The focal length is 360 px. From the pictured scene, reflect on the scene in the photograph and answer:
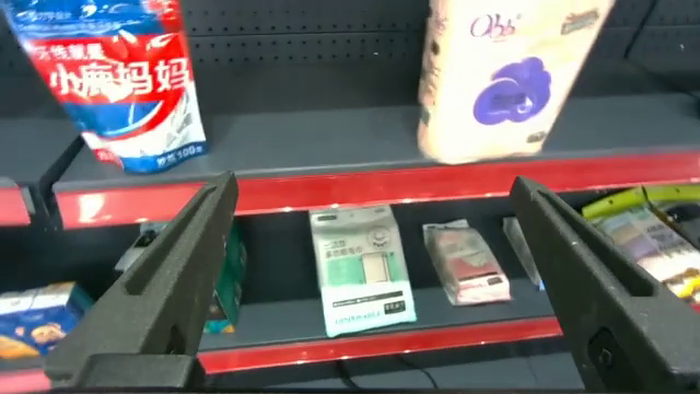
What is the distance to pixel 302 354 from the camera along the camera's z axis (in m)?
0.66

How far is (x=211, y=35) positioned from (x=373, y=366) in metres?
0.86

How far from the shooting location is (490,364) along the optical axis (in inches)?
40.21

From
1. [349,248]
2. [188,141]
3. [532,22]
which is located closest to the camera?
[532,22]

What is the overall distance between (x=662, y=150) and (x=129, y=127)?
602 millimetres

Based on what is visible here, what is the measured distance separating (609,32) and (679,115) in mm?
226

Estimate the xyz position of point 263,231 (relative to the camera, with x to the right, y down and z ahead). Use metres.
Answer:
(-0.197, 0.060, 0.827)

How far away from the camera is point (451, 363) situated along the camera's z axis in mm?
1001

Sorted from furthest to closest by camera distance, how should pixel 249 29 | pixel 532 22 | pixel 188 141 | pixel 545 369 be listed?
pixel 545 369, pixel 249 29, pixel 188 141, pixel 532 22

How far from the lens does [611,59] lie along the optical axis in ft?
2.06

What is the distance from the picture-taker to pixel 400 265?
69.9cm

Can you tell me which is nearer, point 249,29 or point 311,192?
point 311,192

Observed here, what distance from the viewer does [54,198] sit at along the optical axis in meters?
0.39

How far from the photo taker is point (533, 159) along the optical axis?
42.0 cm

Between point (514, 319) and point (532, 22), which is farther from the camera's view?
point (514, 319)

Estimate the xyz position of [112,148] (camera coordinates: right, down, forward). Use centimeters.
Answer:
(-25.3, -6.1, 38.1)

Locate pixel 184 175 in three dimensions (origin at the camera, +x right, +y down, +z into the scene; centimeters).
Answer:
(-18.0, -3.3, 39.1)

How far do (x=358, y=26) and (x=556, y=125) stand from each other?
329mm

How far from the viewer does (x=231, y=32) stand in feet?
1.82

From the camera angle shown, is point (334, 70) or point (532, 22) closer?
point (532, 22)

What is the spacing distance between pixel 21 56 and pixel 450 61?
2.079 ft

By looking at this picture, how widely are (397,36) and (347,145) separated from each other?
0.864 feet

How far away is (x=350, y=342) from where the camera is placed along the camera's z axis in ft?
2.15
